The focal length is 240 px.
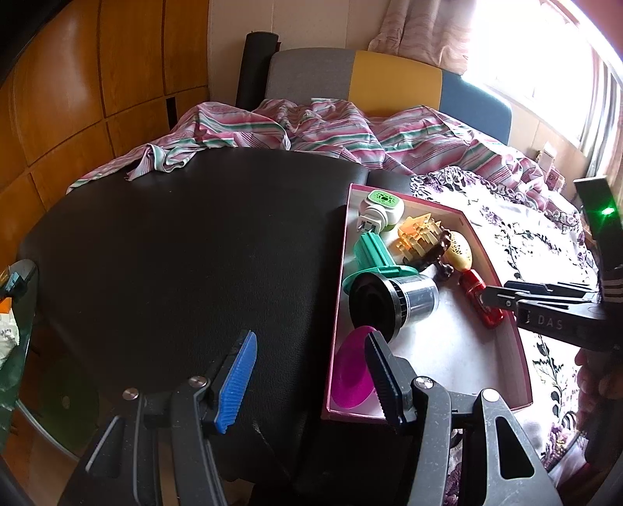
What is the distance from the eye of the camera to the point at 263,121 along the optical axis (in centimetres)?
56.6

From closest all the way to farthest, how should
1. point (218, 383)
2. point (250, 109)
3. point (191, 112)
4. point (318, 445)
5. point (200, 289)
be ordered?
point (218, 383) < point (318, 445) < point (200, 289) < point (191, 112) < point (250, 109)

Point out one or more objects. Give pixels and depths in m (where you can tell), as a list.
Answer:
- red metal cylinder [481, 298]: 0.183 m
- pink-rimmed box [342, 298]

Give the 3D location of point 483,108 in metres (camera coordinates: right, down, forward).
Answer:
(0.750, -0.706, 0.635)

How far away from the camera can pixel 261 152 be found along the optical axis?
50.7 cm

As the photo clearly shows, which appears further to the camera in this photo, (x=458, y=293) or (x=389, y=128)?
(x=389, y=128)

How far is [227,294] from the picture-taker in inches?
8.88

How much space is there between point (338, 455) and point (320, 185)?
0.384 meters

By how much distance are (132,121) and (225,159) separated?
28.63 inches

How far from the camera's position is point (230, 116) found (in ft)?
1.935

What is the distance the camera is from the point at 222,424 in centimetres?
6.4

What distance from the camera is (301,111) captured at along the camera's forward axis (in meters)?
0.712

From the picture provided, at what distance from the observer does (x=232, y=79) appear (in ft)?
3.323

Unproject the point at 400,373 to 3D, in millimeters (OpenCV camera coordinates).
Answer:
(35, 39, 81)

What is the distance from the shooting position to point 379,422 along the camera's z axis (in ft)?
0.422

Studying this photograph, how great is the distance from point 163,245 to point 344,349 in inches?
10.19

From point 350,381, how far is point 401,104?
102.2 centimetres

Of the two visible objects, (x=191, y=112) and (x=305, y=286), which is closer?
(x=305, y=286)
